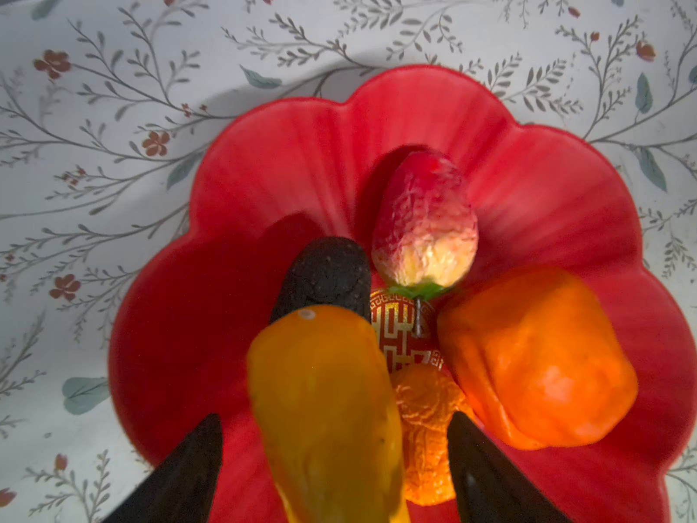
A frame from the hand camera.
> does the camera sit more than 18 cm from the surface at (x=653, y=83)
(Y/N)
Y.
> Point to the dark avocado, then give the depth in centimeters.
(x=325, y=276), 13 cm
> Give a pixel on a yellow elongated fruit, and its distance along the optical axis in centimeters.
(x=323, y=408), 7 cm
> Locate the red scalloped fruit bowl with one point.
(x=299, y=149)
